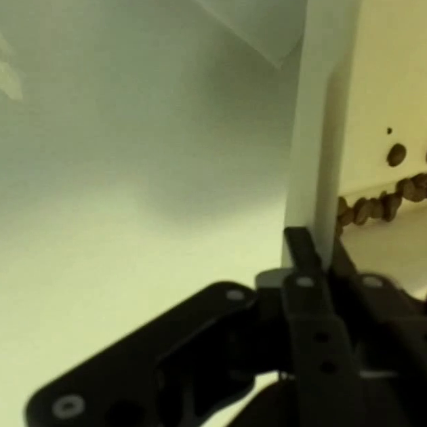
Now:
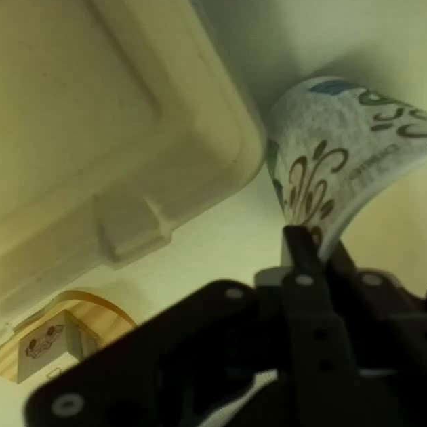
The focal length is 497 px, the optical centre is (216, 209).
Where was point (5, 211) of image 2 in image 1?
out of view
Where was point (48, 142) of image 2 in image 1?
out of view
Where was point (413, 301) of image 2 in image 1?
on the gripper
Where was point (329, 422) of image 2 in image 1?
on the gripper
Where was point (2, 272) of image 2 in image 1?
out of view
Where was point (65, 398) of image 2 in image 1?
on the gripper
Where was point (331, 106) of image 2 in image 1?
out of view
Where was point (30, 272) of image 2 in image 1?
out of view
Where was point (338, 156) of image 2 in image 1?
out of view
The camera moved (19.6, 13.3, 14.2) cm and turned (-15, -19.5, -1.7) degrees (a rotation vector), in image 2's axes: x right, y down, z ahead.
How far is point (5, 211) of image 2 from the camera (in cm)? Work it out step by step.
Same point in image 1: out of view, so can't triangulate
Depth ≈ 22.8 cm
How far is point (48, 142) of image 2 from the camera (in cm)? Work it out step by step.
Same point in image 1: out of view, so can't triangulate
Depth ≈ 21.6 cm
